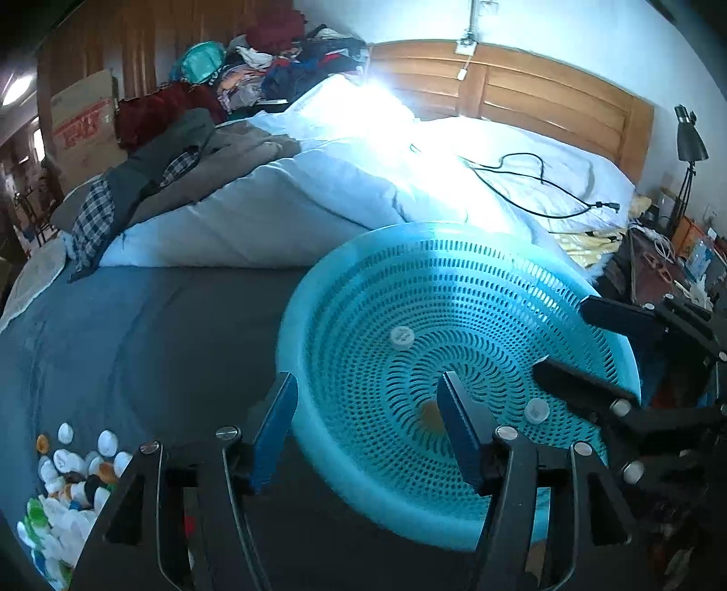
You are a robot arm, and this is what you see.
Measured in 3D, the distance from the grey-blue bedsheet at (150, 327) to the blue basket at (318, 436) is 0.355 m.
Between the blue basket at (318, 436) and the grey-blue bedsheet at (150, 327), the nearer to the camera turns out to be the blue basket.
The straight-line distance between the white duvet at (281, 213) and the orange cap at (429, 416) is 0.416 m.
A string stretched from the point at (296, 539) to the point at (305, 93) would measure 1.525 m.
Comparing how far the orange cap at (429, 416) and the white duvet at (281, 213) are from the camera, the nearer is the orange cap.
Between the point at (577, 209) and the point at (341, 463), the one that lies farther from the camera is the point at (577, 209).
